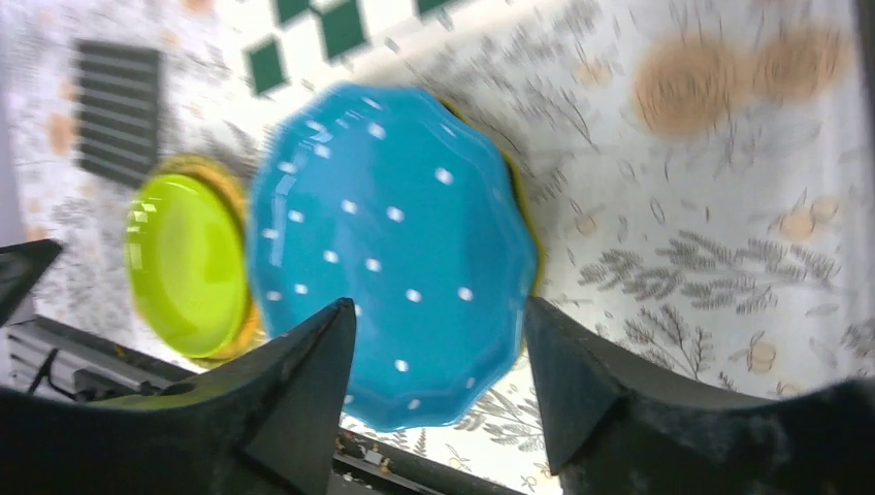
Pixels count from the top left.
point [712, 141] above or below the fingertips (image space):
Above
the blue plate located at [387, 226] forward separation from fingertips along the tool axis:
9.6 cm
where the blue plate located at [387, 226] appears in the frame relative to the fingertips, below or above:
Above
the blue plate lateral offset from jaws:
Left: 3.1 cm
